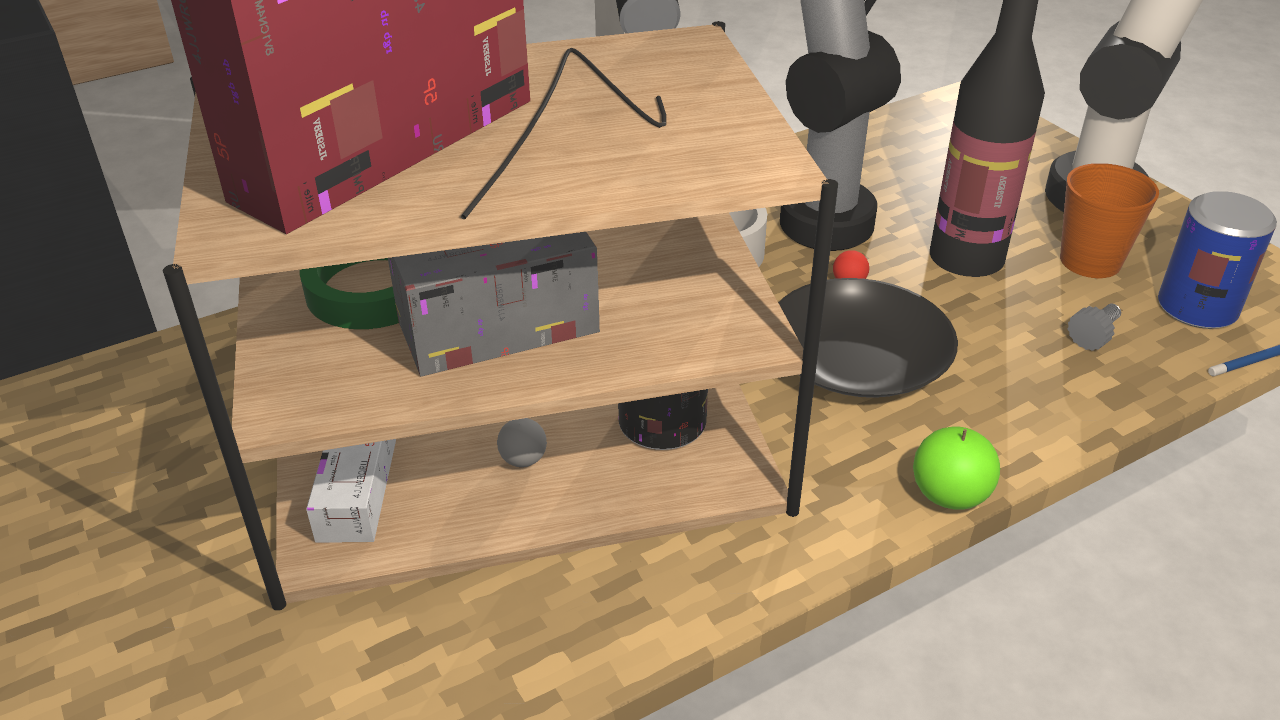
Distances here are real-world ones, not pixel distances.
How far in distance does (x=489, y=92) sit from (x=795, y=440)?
334 mm

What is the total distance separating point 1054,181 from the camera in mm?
1248

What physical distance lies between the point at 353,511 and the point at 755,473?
31.4 centimetres

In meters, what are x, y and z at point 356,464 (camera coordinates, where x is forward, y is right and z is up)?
(0.890, -0.217, -0.080)

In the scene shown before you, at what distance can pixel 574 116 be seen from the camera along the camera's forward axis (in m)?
0.797

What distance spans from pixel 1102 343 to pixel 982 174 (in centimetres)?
19.0

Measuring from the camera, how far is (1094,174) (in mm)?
1160

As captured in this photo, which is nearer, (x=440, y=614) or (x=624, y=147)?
(x=624, y=147)

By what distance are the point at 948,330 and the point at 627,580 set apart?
0.392 m

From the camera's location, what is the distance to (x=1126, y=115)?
1160 mm

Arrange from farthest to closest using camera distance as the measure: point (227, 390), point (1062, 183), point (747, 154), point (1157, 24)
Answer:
point (1062, 183) → point (1157, 24) → point (227, 390) → point (747, 154)

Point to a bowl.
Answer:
[875, 337]

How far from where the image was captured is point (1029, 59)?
103.5 cm

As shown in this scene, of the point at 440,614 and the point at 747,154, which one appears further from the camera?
the point at 440,614

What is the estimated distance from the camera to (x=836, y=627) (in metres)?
1.603

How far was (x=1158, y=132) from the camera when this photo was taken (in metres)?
2.677

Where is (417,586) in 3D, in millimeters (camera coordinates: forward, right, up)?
(861, -165, -168)

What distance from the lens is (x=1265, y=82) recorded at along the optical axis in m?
2.870
